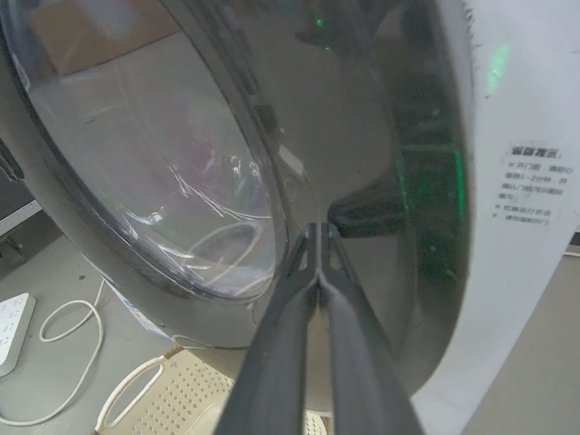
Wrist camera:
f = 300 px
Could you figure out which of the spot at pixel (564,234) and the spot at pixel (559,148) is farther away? the spot at pixel (564,234)
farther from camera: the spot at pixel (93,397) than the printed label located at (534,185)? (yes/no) yes
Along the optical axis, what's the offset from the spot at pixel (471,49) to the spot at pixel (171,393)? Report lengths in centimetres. 36.0 centimeters
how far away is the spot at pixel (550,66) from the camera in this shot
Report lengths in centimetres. 11.4 centimeters
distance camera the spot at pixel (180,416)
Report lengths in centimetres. 50.0 centimeters
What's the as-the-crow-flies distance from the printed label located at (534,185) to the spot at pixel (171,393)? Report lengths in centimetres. 55.1 centimeters
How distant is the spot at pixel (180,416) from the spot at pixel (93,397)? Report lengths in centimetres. 22.2 centimeters
